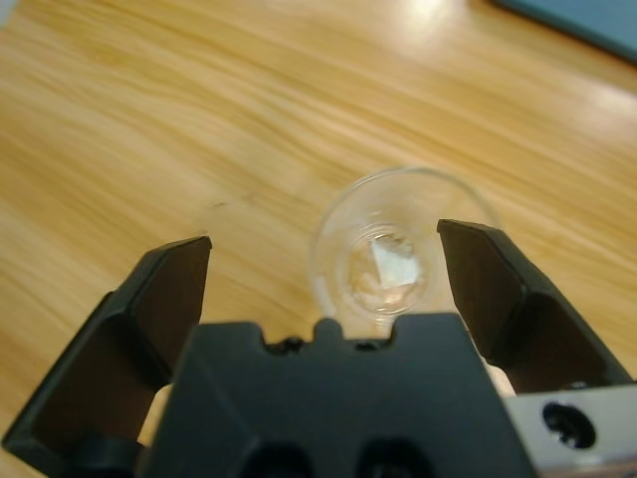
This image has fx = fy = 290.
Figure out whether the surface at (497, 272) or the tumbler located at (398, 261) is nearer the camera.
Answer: The surface at (497, 272).
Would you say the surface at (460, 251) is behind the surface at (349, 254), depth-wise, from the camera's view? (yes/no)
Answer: No.
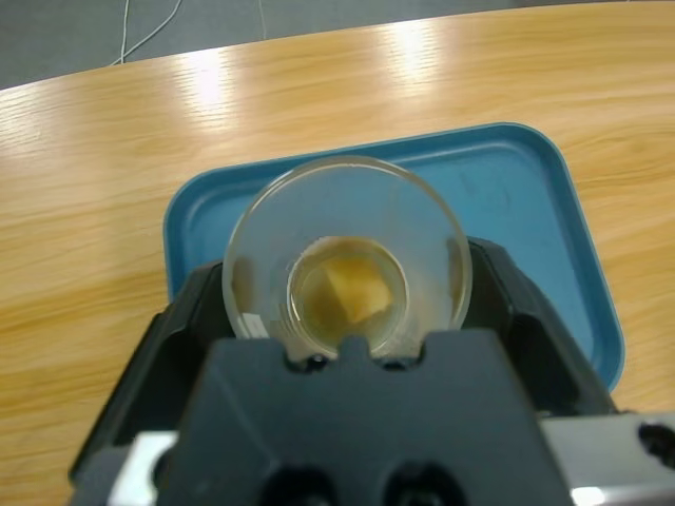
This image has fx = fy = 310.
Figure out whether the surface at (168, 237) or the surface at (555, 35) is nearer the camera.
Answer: The surface at (168, 237).
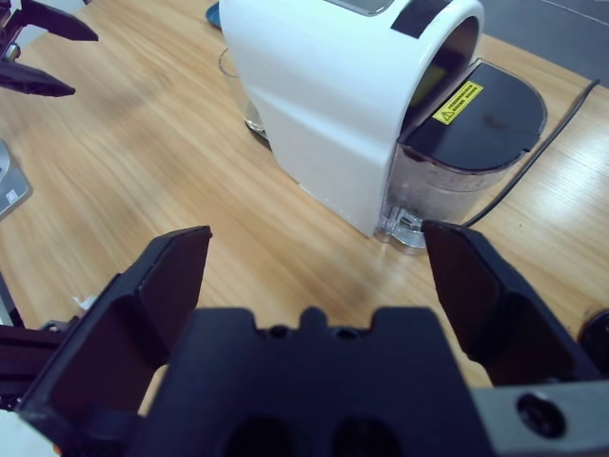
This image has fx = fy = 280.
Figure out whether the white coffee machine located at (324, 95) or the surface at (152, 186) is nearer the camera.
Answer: The white coffee machine located at (324, 95).
